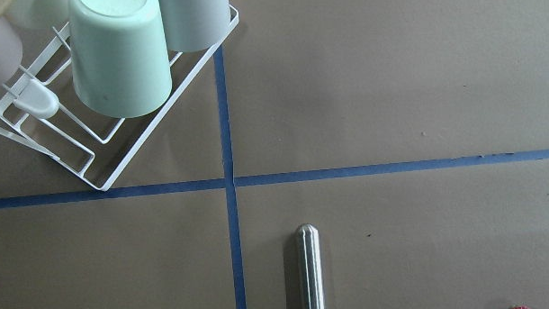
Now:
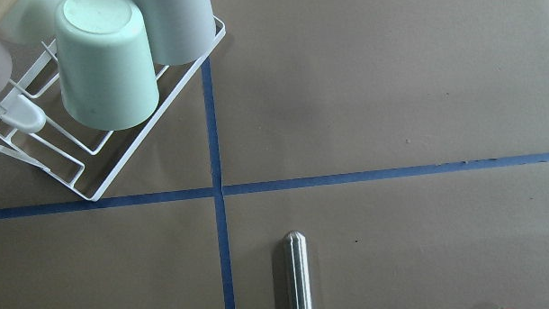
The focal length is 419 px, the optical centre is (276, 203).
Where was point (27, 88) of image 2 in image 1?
[37, 75]
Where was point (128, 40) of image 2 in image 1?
[143, 25]
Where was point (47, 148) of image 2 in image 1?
[57, 135]
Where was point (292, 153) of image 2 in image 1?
[305, 145]
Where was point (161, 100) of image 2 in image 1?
[174, 88]
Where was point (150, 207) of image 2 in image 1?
[161, 198]
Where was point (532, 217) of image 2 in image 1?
[548, 213]
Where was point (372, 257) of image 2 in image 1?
[385, 251]
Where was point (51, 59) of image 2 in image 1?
[62, 44]
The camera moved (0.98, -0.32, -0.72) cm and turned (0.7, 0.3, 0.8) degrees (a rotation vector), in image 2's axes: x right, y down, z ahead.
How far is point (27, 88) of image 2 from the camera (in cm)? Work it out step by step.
Same point in image 1: (37, 75)
Lens distortion: small
Without the rotation = (37, 75) rotated by (-0.7, -0.3, -0.8) degrees = (33, 84)
Parallax in x = 33 − 27 = 6 px, too small to triangulate
Depth by eye ≈ 42.1 cm
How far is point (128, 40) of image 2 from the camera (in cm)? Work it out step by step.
Same point in image 1: (143, 25)
Lens distortion: small
Without the rotation = (143, 25) rotated by (-0.7, -0.3, -0.8) degrees = (139, 33)
Parallax in x = 139 − 128 = 11 px
Pixels from centre = 139 − 276 = -137 px
Depth = (focal length × move right − pixels from centre × move ahead) ÷ parallax = (419 × 0.98 − (-137) × (-0.72)) ÷ 11 = (410.62 − 98.64) ÷ 11 = 311.98 ÷ 11 = 28.4 cm
